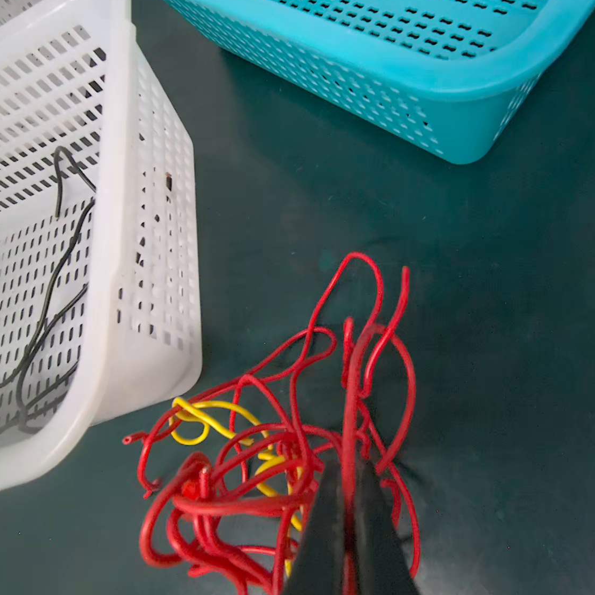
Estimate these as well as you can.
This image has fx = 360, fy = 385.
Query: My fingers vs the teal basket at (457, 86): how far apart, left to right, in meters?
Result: Close to 0.040 meters right.
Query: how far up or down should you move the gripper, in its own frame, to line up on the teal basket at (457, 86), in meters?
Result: It's 0.088 meters up.
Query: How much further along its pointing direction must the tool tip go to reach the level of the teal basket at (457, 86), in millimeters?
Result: Roughly 86 millimeters ahead of the tips.
